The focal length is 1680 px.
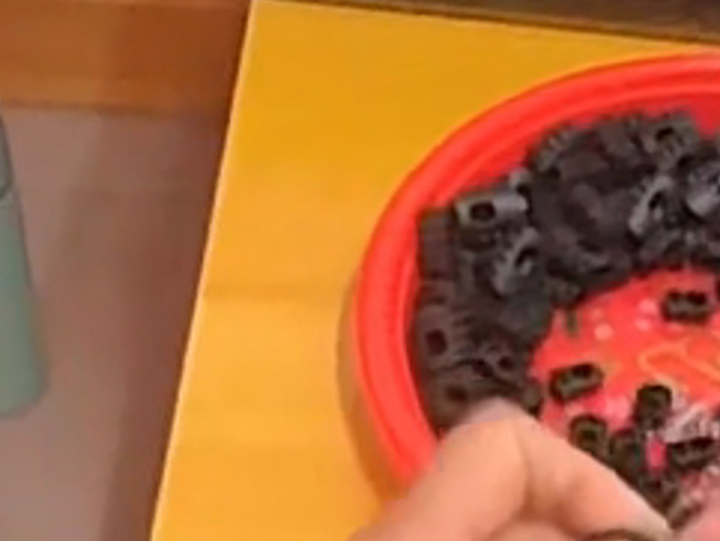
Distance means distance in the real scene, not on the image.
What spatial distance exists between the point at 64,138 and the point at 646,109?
0.797 metres

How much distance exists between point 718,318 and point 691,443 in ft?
0.182

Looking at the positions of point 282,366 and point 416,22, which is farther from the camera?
point 416,22

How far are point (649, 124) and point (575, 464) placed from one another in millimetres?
213

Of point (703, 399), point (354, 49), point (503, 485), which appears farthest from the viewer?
point (354, 49)

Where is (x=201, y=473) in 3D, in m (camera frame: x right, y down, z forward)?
(-0.044, 0.057, 0.472)

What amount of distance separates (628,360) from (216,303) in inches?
4.92

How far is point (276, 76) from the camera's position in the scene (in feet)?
1.937

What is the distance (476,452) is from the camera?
0.350 m

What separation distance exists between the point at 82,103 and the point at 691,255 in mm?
815

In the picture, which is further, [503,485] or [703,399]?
[703,399]

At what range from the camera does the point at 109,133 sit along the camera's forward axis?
4.166 feet

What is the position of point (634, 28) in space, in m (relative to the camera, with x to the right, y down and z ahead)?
(0.100, -0.088, 0.611)

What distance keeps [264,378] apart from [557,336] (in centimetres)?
8.8

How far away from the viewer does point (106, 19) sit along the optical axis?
124.1 cm

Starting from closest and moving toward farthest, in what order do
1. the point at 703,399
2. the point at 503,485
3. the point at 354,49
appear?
1. the point at 503,485
2. the point at 703,399
3. the point at 354,49

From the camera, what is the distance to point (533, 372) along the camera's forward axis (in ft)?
1.591

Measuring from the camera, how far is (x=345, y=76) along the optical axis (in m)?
0.598

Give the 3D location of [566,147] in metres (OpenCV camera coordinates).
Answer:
(0.065, -0.039, 0.531)

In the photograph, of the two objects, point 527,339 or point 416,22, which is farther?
point 416,22

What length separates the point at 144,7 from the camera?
1.227 meters

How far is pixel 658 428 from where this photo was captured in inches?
18.42

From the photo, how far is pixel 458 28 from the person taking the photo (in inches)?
24.54
